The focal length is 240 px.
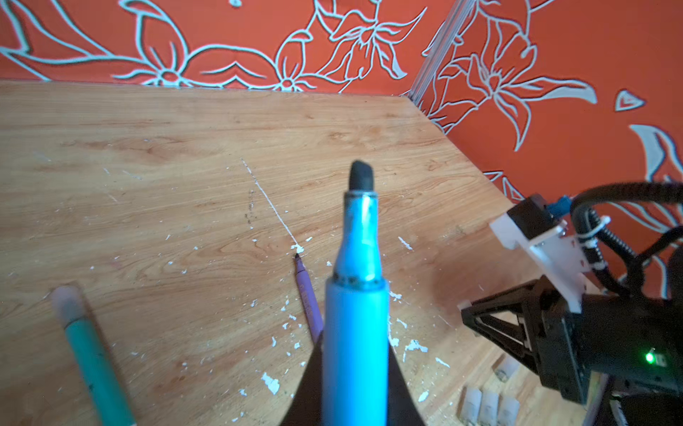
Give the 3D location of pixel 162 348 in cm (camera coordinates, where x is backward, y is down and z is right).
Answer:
(-22.5, 11.4, -16.2)

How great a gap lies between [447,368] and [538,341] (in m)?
0.129

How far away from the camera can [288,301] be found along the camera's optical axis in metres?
0.282

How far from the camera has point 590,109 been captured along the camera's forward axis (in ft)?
1.620

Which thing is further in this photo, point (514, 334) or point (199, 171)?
point (199, 171)

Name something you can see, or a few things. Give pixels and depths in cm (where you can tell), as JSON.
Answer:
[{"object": "green pen", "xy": [96, 361], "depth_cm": 19.9}, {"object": "blue pen", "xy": [356, 295]}]

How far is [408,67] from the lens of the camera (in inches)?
28.44

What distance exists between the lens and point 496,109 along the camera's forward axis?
63.8 cm

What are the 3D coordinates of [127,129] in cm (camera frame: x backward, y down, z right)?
(-35.1, -11.4, -30.9)

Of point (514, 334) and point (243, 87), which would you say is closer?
point (514, 334)

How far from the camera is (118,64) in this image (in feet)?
1.319

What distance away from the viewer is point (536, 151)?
0.586 metres

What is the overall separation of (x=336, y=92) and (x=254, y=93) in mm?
243

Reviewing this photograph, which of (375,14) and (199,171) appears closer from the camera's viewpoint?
(199,171)

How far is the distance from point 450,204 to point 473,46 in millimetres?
468

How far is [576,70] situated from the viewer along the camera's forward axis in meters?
0.497

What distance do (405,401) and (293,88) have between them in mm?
633

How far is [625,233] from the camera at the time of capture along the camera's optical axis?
0.497m
